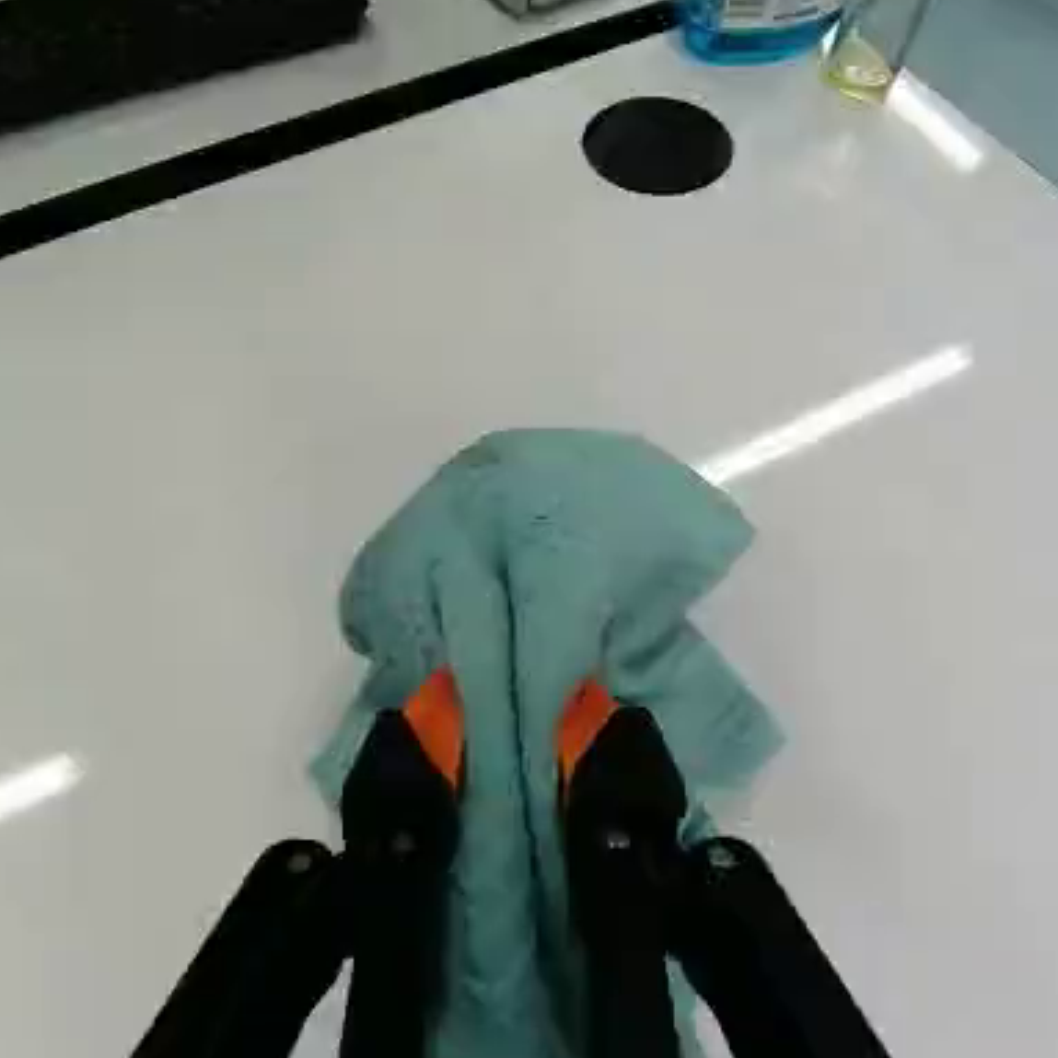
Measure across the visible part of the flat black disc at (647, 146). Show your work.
True size ~ 9.2 cm
Endpoints: (581, 146), (733, 146)
Size in the image = 733 - 581 = 152 px
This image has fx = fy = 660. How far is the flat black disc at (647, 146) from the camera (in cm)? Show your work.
Distance = focal length * true size / size in the image = 660 * 9.2 / 152 = 39.9 cm
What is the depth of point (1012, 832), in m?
0.243
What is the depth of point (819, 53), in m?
0.436
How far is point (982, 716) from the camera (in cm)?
26.1
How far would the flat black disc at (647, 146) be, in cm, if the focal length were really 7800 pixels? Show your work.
Distance = focal length * true size / size in the image = 7800 * 9.2 / 152 = 472.1 cm
